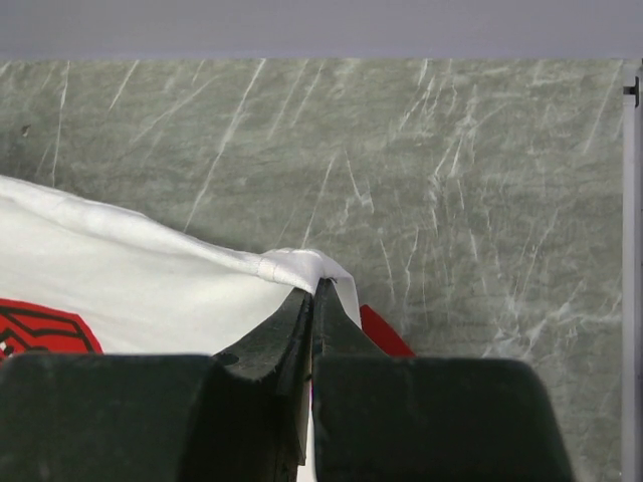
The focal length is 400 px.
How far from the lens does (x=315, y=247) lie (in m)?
0.351

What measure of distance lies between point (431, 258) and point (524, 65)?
193 mm

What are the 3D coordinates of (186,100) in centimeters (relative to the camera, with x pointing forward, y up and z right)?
(40.9, 14.4, -14.9)

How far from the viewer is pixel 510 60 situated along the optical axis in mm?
351

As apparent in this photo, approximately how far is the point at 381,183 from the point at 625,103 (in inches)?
8.33

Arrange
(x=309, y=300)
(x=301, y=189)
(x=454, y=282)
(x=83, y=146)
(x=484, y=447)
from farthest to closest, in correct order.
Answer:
(x=83, y=146) → (x=301, y=189) → (x=454, y=282) → (x=309, y=300) → (x=484, y=447)

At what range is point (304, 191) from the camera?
0.364 m

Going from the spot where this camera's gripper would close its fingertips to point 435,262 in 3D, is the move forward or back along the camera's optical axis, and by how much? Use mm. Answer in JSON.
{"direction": "forward", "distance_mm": 180}

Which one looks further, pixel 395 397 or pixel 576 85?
pixel 576 85

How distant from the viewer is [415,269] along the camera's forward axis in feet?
1.086

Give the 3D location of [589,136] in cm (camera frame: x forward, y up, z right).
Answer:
(32.5, 8.6, 21.7)

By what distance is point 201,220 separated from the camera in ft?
1.241

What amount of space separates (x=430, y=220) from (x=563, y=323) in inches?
5.08

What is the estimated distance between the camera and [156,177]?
1.307ft

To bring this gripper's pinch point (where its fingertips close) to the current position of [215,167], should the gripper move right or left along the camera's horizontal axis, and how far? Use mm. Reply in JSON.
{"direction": "left", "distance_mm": 106}

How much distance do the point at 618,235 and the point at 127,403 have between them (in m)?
0.367

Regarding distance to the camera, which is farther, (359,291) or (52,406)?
(359,291)

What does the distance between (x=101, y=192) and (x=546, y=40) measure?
1.451 feet

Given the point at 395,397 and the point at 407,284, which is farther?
the point at 407,284

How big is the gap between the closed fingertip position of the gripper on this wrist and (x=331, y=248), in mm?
200

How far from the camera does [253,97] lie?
39.4cm

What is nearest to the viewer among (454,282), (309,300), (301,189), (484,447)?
(484,447)

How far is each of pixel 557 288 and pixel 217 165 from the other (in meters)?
0.319

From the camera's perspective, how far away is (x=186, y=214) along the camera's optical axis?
383 millimetres

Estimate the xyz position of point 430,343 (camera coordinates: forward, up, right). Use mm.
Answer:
(317, -85, 82)

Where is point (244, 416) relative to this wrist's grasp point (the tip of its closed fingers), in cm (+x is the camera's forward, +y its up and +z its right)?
(-10.2, -0.3, -0.5)

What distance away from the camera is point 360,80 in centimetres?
37.5
